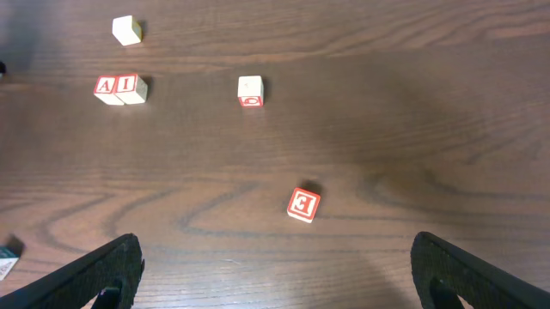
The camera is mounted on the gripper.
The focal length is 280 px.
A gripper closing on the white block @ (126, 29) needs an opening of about 4.2 cm.
